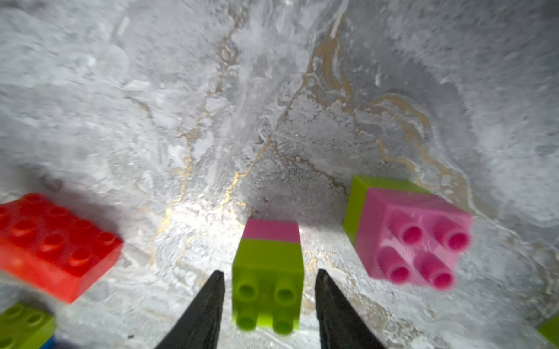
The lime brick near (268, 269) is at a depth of 82 millimeters.
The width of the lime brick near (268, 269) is 29 millimeters.
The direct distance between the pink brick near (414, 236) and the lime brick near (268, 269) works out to 58 millimeters.
